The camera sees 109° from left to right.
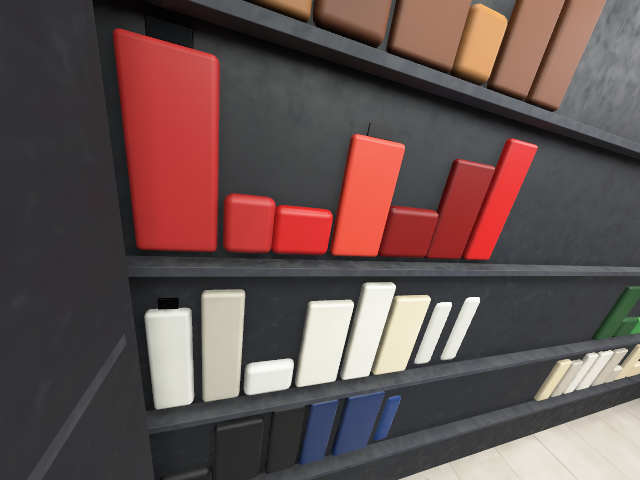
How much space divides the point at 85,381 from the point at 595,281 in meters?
1.801

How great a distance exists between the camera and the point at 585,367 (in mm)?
1413

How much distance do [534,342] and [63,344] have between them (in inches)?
65.77

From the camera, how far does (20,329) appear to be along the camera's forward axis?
0.178 meters

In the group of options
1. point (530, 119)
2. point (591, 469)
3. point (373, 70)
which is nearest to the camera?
point (373, 70)

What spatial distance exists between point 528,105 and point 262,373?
3.347ft

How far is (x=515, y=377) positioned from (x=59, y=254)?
1801 mm

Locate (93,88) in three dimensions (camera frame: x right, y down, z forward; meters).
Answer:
(-0.244, -0.163, 0.246)

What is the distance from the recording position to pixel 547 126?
25.65 inches

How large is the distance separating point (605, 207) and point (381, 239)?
1.005 metres

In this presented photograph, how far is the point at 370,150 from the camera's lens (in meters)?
0.535

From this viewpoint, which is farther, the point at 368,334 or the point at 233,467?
the point at 233,467

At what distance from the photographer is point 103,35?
14.37 inches

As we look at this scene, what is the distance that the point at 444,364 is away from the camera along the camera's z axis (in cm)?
98.4

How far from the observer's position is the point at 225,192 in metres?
0.498

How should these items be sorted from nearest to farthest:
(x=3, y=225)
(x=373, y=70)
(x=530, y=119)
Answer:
(x=3, y=225) → (x=373, y=70) → (x=530, y=119)

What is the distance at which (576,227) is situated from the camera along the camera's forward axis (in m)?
0.903

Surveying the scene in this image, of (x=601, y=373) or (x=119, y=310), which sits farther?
(x=601, y=373)

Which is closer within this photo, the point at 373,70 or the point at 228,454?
the point at 373,70

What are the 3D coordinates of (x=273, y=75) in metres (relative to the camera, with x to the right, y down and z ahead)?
(-0.091, -0.321, 0.447)

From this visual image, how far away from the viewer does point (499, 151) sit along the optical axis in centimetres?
66.5

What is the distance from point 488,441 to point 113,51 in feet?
7.815

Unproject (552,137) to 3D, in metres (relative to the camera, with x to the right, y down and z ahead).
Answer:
(0.714, -0.315, 0.703)
